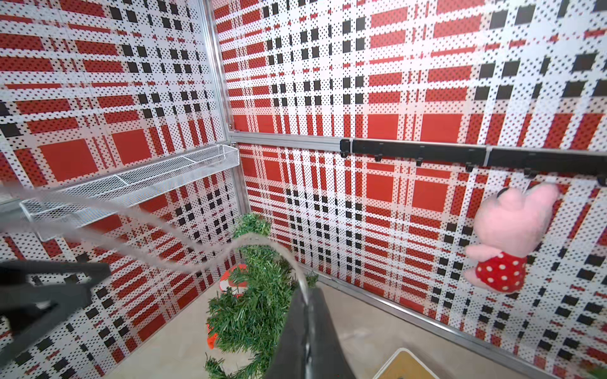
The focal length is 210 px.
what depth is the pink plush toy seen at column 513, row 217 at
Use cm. 34.7
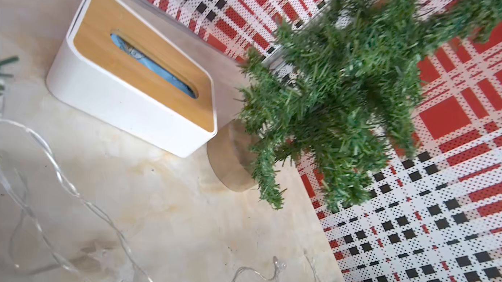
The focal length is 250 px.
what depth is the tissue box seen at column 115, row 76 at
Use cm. 23.5
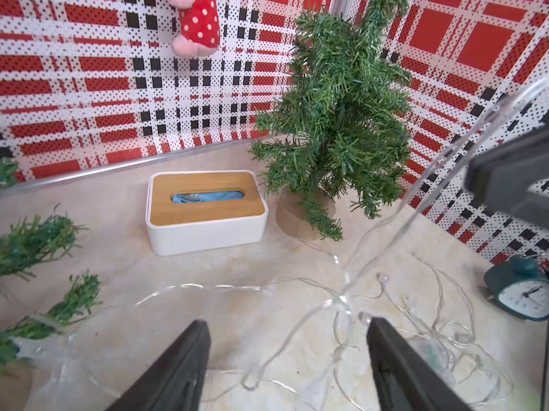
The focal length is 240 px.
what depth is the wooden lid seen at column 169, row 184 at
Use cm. 39.3
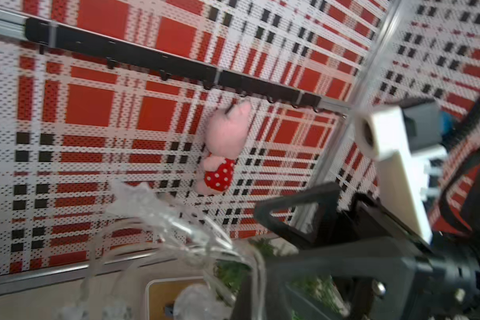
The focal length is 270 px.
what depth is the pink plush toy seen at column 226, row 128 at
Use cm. 52.7
